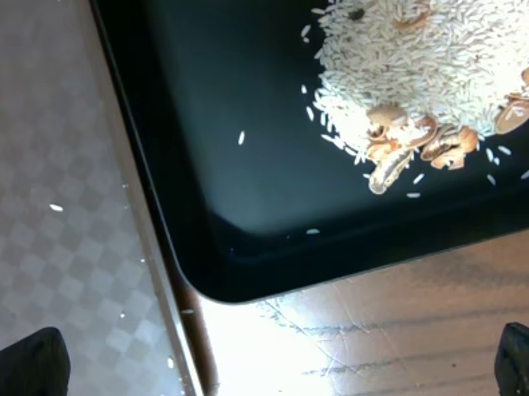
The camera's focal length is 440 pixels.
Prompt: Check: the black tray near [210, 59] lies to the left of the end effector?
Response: yes

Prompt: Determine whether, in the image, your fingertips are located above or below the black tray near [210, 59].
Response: below

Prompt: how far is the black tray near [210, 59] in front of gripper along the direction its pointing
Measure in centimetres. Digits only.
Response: 15.9

